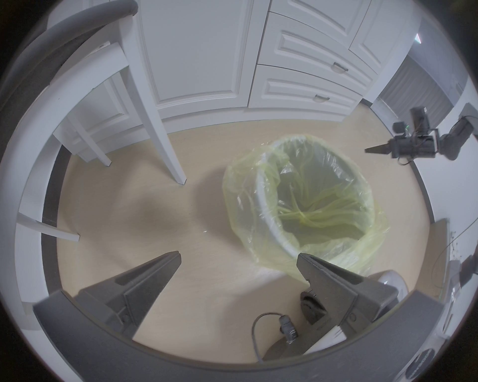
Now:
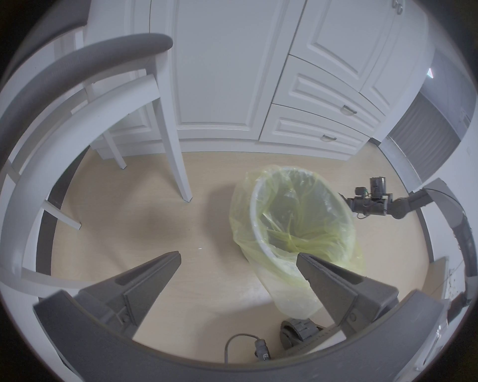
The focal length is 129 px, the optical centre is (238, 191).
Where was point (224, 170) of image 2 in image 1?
[216, 144]
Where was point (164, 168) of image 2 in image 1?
[151, 155]
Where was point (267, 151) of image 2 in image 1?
[258, 119]
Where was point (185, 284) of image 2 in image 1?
[197, 272]
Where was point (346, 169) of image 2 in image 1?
[342, 130]
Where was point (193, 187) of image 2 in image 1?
[186, 168]
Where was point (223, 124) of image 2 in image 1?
[207, 95]
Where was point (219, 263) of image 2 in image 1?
[228, 243]
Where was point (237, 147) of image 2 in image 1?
[225, 118]
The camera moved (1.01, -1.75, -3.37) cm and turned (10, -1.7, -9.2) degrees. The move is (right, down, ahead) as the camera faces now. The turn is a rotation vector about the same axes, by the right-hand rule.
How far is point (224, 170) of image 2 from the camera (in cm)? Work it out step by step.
In image 1: (216, 144)
Lens distortion: small
Corrected for the turn = (216, 144) rotated by (-10, 1.7, 9.2) degrees = (227, 166)
Disparity in y = 166 − 170 = -4 px, too small to triangulate
Estimated depth ≈ 54.9 cm
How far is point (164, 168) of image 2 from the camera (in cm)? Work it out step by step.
In image 1: (151, 155)
Lens distortion: too large to triangulate
Estimated depth ≈ 50.1 cm
